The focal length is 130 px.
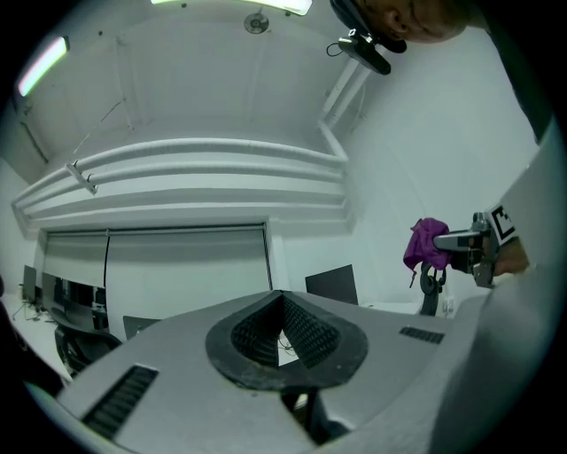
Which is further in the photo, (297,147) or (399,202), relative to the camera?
(399,202)

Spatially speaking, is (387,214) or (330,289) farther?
(387,214)

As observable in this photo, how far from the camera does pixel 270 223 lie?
1210 millimetres

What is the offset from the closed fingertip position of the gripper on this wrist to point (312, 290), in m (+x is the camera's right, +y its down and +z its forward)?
(0.200, 0.387, 0.735)

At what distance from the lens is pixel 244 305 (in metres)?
0.08

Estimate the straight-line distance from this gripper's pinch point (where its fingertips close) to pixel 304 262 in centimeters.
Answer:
113.2

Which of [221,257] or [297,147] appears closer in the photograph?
[297,147]

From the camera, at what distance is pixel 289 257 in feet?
3.82

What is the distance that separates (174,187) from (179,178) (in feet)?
0.33

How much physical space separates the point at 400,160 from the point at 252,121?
1.94m

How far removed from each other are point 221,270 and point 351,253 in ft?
4.48

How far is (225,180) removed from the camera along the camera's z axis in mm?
1103

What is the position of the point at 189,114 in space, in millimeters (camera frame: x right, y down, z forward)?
(-1255, -1509, 1274)

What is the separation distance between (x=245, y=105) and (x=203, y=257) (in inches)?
76.47

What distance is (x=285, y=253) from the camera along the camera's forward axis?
3.837 ft

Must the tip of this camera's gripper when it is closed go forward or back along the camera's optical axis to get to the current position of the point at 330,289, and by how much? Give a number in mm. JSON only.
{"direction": "forward", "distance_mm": 829}

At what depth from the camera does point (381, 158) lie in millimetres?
1167

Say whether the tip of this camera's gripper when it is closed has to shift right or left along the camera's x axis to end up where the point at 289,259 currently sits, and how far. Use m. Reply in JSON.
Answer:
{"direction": "right", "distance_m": 0.058}

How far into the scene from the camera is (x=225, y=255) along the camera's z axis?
1.17m

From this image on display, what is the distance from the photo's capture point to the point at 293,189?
130.6 centimetres

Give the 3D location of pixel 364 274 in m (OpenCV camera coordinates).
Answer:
(0.931, 0.547, 1.313)

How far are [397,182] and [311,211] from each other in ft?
3.09

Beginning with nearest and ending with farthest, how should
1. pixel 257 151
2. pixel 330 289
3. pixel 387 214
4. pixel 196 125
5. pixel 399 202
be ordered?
pixel 257 151 → pixel 330 289 → pixel 399 202 → pixel 387 214 → pixel 196 125

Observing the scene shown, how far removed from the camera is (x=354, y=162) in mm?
1502

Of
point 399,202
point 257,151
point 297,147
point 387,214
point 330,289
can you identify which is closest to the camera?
point 257,151

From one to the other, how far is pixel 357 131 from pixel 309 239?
61.90 inches

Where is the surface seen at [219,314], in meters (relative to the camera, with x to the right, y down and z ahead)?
(-0.039, 0.056, 0.070)
